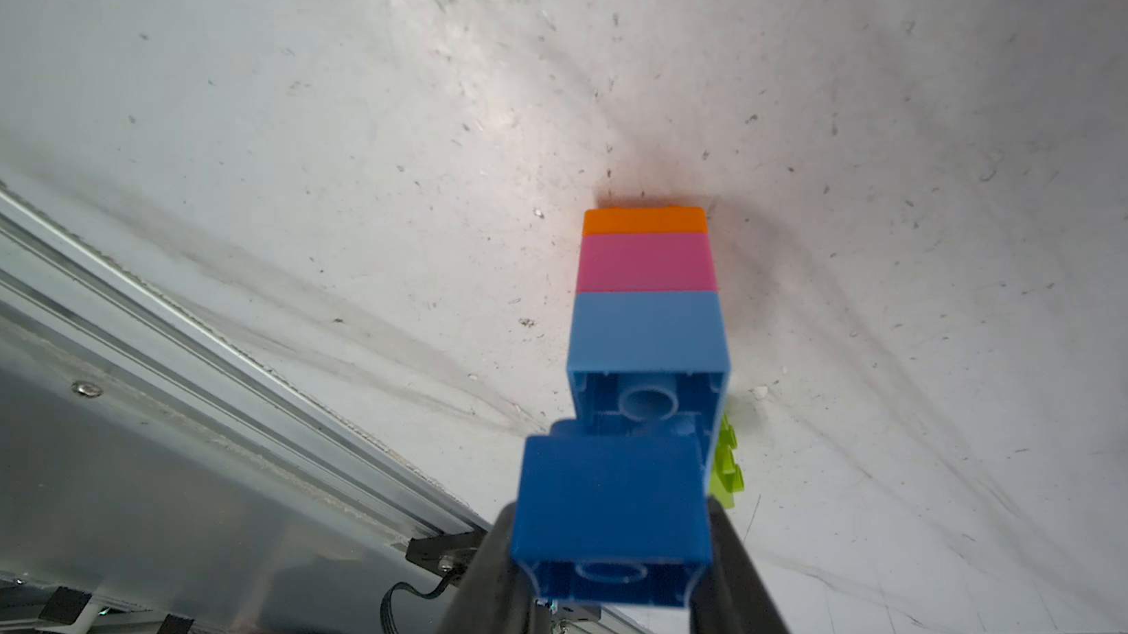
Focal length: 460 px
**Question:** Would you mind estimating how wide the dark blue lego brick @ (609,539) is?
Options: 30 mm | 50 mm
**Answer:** 30 mm

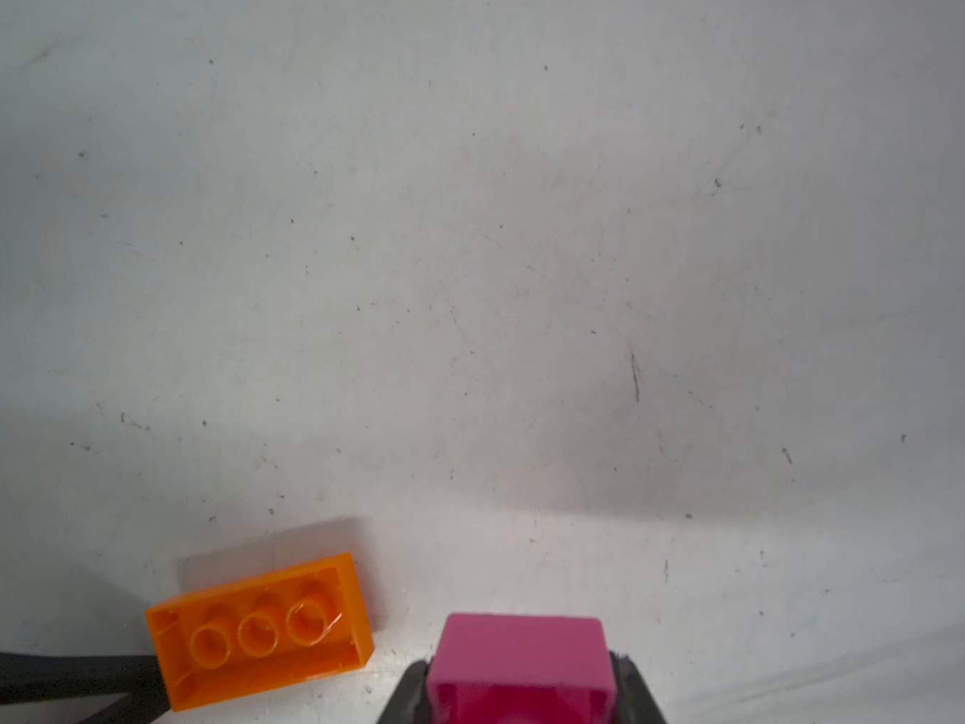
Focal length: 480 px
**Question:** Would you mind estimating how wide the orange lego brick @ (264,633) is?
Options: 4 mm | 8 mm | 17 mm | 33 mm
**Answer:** 33 mm

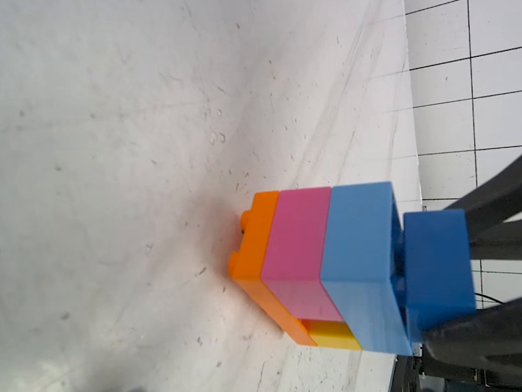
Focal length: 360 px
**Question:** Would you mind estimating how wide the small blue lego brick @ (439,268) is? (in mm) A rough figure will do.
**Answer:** 19 mm

